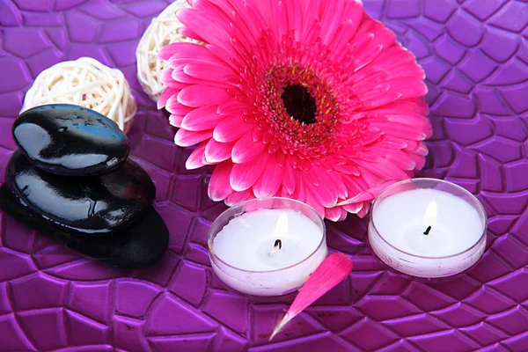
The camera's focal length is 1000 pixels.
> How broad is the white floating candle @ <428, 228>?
40 mm
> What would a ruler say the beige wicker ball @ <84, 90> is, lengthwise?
38 mm
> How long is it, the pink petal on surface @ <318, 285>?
38 mm
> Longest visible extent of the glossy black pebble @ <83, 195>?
50 mm
